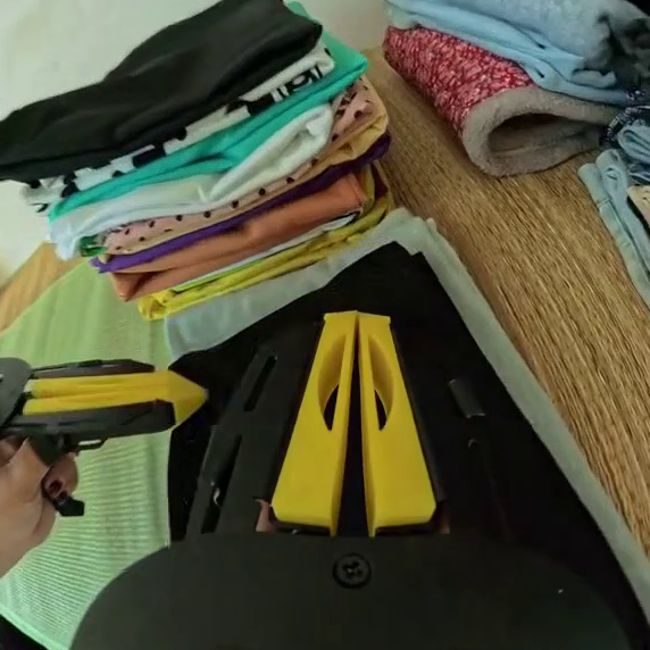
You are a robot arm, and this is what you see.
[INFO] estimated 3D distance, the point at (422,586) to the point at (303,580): 2 cm
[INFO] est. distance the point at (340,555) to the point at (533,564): 4 cm
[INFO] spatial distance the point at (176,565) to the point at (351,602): 3 cm
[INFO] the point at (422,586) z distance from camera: 4 cm
